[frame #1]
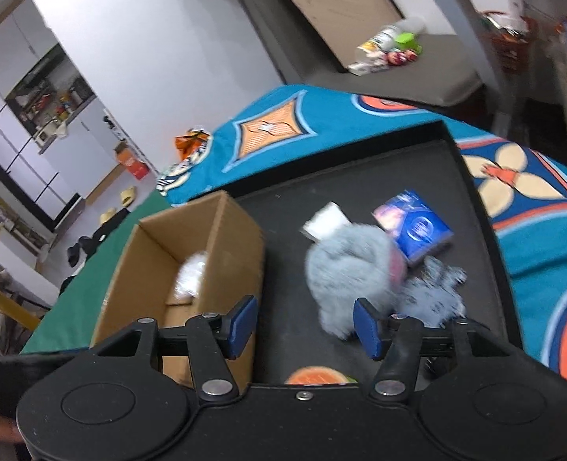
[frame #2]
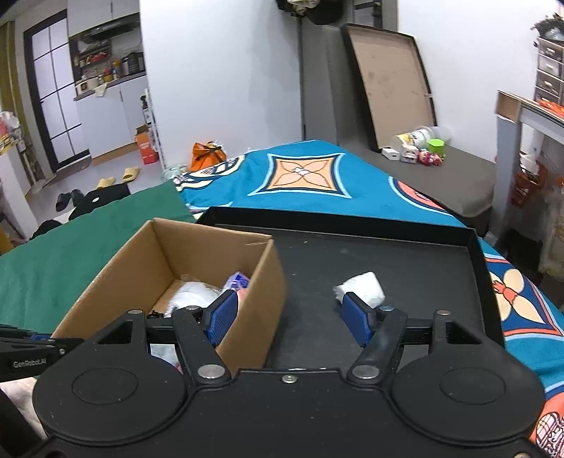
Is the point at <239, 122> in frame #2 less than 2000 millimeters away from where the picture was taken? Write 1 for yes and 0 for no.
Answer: 1
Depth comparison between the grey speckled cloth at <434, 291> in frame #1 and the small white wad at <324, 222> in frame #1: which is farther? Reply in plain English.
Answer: The small white wad, it's more distant.
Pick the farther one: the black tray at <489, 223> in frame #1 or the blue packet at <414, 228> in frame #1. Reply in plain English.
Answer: The blue packet is the more distant one.
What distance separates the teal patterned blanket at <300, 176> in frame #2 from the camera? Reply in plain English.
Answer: 520 millimeters from the camera.
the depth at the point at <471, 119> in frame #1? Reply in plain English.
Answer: Looks like 455 millimeters.
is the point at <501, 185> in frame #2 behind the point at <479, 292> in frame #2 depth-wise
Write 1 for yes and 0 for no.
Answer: 1
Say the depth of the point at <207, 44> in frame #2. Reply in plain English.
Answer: About 1082 millimeters from the camera.
